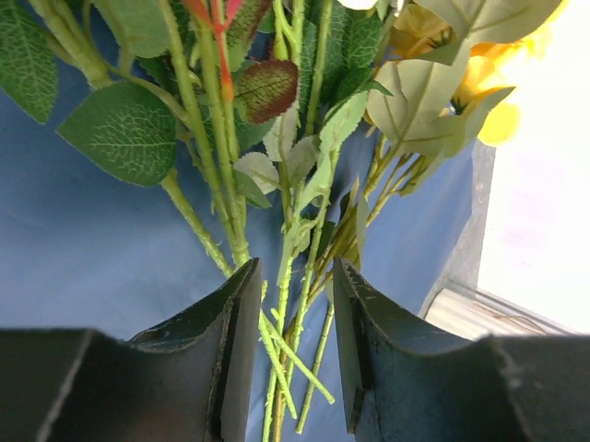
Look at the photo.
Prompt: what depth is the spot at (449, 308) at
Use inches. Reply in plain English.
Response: The spot at (449, 308) sits 22.5 inches from the camera.

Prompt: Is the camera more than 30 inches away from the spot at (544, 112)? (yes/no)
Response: no

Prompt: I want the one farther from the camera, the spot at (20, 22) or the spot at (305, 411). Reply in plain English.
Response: In terms of distance to the camera, between the spot at (20, 22) and the spot at (305, 411) the larger belongs to the spot at (305, 411).

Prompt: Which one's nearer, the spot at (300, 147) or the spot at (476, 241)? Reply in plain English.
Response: Looking at the spot at (300, 147) and the spot at (476, 241), the camera sits closer to the spot at (300, 147).

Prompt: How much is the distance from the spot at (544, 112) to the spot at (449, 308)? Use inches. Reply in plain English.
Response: As the crow flies, the spot at (544, 112) to the spot at (449, 308) is 12.4 inches.

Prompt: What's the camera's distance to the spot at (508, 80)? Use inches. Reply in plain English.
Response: The spot at (508, 80) lies at roughly 7.2 inches from the camera.

